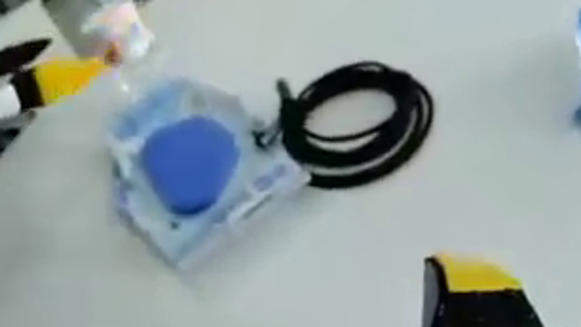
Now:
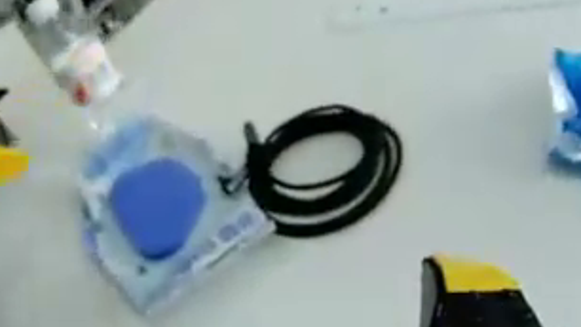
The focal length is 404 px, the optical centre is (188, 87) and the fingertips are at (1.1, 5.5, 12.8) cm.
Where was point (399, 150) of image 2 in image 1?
[431, 106]
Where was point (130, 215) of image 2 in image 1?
[161, 173]
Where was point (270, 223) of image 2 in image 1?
[305, 174]
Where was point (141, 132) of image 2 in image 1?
[172, 92]
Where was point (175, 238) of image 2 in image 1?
[208, 193]
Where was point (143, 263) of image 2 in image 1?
[175, 219]
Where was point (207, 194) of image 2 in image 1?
[241, 150]
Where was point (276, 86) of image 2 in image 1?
[304, 47]
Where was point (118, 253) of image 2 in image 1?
[150, 210]
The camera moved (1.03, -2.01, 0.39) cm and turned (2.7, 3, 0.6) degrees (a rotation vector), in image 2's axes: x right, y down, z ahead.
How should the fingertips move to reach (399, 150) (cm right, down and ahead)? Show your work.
In image 1: (431, 106)
Lens distortion: too large to triangulate
Depth ~ 23.9 cm
Right of the camera ~ 14.0 cm
Down from the camera ~ 4.2 cm
From the fingertips = (right, down, depth) - fingertips = (14.0, 4.2, 23.9) - (1.1, 5.5, 12.8) = (12.9, -1.3, 11.1) cm
Between the fingers? no
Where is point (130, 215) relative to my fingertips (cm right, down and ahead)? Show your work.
In image 1: (161, 173)
Lens distortion: too large to triangulate
Depth ~ 31.3 cm
Right of the camera ~ -4.7 cm
Down from the camera ~ 10.4 cm
From the fingertips = (right, down, depth) - fingertips = (-4.7, 10.4, 31.3) - (1.1, 5.5, 12.8) = (-5.8, 4.9, 18.5) cm
Between the fingers? no
